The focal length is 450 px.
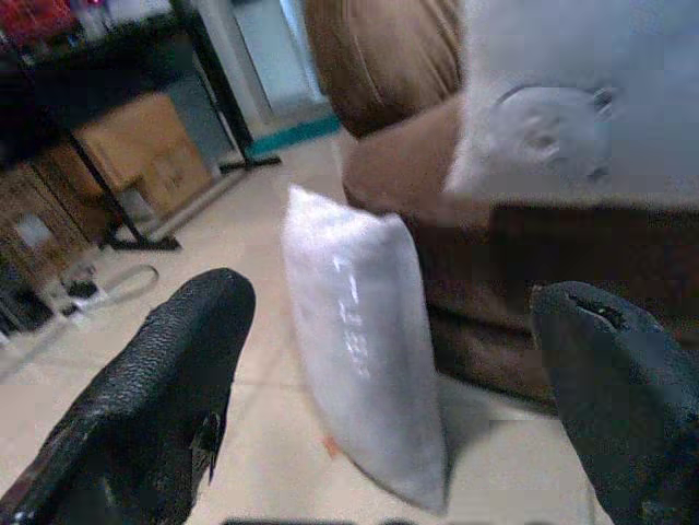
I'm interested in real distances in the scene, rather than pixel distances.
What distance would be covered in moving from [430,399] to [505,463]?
0.515 ft

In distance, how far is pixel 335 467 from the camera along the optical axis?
0.68 metres

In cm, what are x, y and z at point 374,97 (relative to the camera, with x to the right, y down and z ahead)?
(2.6, -25.0, 68.4)

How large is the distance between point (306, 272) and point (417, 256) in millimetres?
136

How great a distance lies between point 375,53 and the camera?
0.66 meters

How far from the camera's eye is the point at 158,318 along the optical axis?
7.4cm

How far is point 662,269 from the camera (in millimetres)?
394

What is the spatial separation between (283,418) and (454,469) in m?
0.31

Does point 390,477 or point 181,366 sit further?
point 390,477

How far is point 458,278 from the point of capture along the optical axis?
0.53 metres

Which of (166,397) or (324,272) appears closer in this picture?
(166,397)

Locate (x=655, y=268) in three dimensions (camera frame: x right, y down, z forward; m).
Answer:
(0.263, 0.006, 0.397)

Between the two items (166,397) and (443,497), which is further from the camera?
(443,497)

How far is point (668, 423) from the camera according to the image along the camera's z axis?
0.200ft

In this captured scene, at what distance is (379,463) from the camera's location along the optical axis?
584mm

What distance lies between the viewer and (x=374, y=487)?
0.64m

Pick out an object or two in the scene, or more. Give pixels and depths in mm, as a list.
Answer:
- white pillow [367,340]: 501 mm

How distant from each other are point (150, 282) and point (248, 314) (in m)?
1.41
